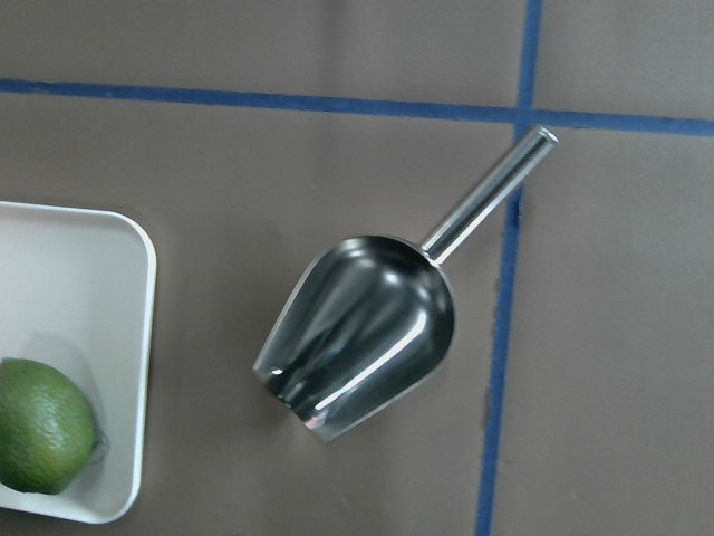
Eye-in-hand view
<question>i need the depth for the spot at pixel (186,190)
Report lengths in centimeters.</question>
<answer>36.6 centimeters</answer>
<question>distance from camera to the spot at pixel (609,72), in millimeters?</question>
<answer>328 millimeters</answer>
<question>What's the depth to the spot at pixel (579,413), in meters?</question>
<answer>0.339 meters</answer>
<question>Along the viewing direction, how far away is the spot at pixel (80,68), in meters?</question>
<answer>0.373 meters</answer>
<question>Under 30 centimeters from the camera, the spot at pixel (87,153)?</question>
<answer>no</answer>
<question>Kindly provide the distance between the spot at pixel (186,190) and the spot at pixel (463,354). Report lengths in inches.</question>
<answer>8.8 inches</answer>
